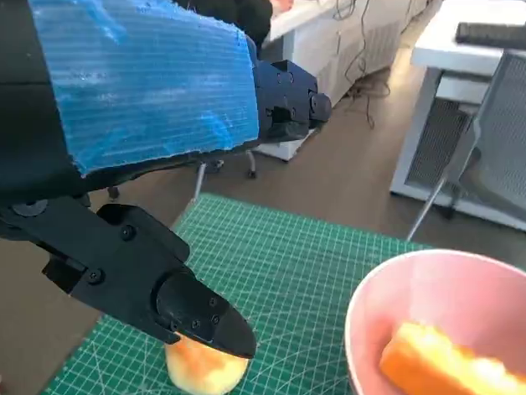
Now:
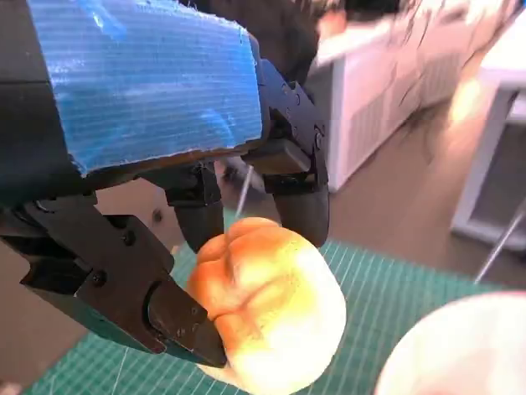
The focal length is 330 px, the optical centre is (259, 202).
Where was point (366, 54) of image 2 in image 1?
[314, 27]
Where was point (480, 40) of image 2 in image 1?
[415, 9]
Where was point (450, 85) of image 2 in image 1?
[389, 54]
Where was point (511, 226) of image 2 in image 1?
[437, 188]
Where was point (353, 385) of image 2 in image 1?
[320, 319]
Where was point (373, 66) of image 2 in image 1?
[320, 38]
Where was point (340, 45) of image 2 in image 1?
[290, 20]
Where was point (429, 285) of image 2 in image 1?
[372, 244]
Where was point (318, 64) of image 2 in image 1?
[271, 37]
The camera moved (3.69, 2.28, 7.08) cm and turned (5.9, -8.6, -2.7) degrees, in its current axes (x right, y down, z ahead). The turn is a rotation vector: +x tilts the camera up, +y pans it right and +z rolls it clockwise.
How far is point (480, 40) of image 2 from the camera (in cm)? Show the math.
Same point in image 1: (415, 9)
Lens distortion: small
With the camera's turn undone = (415, 9) rotated by (-5.9, 8.6, 2.7) degrees = (479, 47)
Shift in y = 47 - 40 = 7 px, too small to triangulate
Estimated depth ≈ 297.0 cm
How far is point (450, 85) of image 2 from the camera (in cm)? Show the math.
Same point in image 1: (389, 54)
Lens distortion: small
With the camera's turn undone = (389, 54) rotated by (-5.9, 8.6, 2.7) degrees = (450, 91)
Shift in y = 91 - 85 = 6 px, too small to triangulate
Estimated depth ≈ 273.4 cm
